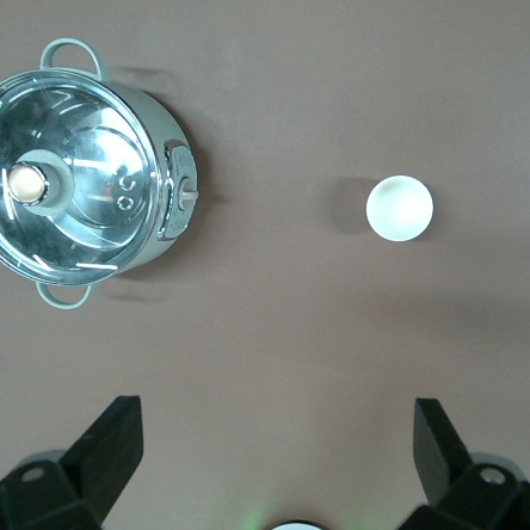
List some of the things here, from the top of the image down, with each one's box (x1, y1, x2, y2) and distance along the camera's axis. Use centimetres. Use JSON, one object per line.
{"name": "white round object", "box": [8, 164, 47, 204], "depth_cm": 46.6}
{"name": "white round object", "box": [366, 175, 433, 241], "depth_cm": 56.3}

